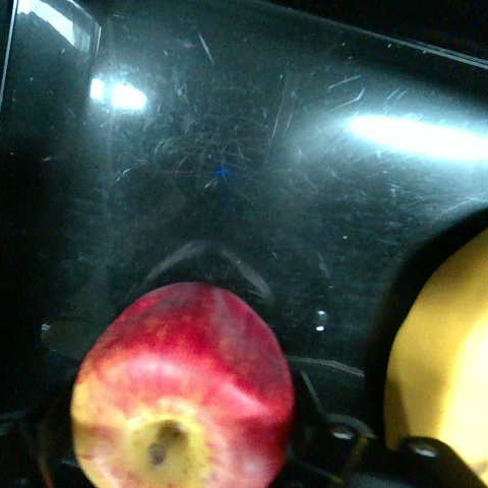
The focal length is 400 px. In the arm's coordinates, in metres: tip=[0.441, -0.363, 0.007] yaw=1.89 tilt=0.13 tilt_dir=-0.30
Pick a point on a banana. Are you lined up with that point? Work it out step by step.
Banana: pixel (468, 346)
Where the gripper would land: (182, 397)
Gap right in the picture ≈ 0.096 m
Gap up in the picture ≈ 0.037 m
Picture right, in the arm's axes = (cos(yaw), sin(yaw)) = (cos(1.89), sin(1.89)) = (-0.314, 0.949)
Picture up, in the arm's axes = (-sin(yaw), cos(yaw)) = (-0.949, -0.314)
Move = gap right · picture right + gap up · picture up = 0.096 · (-0.314, 0.949) + 0.037 · (-0.949, -0.314) = (-0.065, 0.079) m
Target = tip + move = (0.441, -0.363) + (-0.065, 0.079) = (0.376, -0.284) m
Distance to move = √((-0.065)² + 0.079²) = 0.102 m
Lined up (within 0.02 m)? 0.102 ≥ 0.02, so no
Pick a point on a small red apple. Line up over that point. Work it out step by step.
Small red apple: pixel (185, 392)
Where the gripper would land: (182, 397)
Gap right in the picture ≈ 0.007 m
Gap up in the picture ≈ 0.028 m
Picture right, in the arm's axes = (cos(yaw), sin(yaw)) = (cos(1.89), sin(1.89)) = (-0.314, 0.949)
Picture up, in the arm's axes = (-sin(yaw), cos(yaw)) = (-0.949, -0.314)
Move = gap right · picture right + gap up · picture up = 0.007 · (-0.314, 0.949) + 0.028 · (-0.949, -0.314) = (-0.029, -0.002) m
Target = tip + move = (0.441, -0.363) + (-0.029, -0.002) = (0.412, -0.365) m
Distance to move = √((-0.029)² + (-0.002)²) = 0.029 m
Already lined up (within 0.02 m)? 0.029 ≥ 0.02, so no
